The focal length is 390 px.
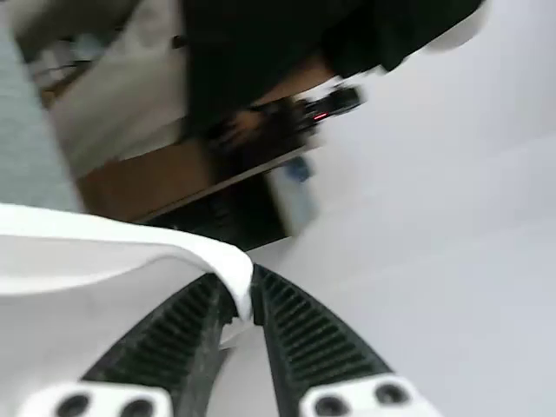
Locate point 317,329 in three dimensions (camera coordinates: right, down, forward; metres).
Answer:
(0.011, 0.030, 0.095)

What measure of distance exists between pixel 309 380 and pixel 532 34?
177.6cm

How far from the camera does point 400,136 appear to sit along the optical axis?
1.501m

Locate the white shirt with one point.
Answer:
(87,260)

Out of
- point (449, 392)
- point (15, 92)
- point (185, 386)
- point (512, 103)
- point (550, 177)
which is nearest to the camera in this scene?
point (185, 386)

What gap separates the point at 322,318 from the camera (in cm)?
9.9

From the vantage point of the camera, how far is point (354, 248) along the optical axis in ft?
4.353

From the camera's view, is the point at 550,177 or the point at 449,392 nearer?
the point at 449,392

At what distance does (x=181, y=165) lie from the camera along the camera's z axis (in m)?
1.218

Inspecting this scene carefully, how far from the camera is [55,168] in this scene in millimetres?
541

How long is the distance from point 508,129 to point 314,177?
27.44 inches

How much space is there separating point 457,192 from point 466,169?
0.105 meters

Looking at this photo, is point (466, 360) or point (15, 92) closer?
point (15, 92)

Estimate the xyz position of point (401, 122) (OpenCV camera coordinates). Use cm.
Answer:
(49.3, -31.5, 151.8)

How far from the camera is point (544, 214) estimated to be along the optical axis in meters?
1.123

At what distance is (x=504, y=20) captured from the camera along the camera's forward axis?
4.880 ft

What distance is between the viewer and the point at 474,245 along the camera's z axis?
1.139 m

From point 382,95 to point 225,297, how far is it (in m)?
1.597
